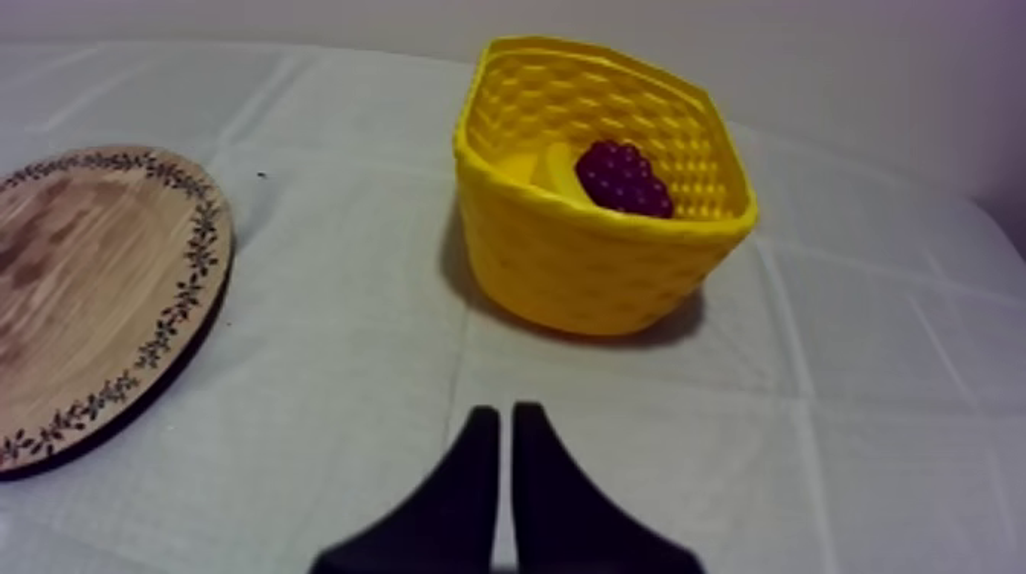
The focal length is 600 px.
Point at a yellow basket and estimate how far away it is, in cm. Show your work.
Pixel: (590, 267)
Edge pixels: (453, 144), (737, 243)
Size in pixels = √((737 − 453)² + (243 − 144)²) = 301 px
Physical size ≈ 16.1 cm
Depth = focal length × physical size ÷ size in pixels = 600 × 16.1 ÷ 301 = 32.1 cm
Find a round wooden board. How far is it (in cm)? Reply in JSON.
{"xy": [115, 217], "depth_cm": 35.8}
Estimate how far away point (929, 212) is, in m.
0.607
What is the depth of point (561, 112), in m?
0.472
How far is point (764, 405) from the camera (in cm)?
35.5
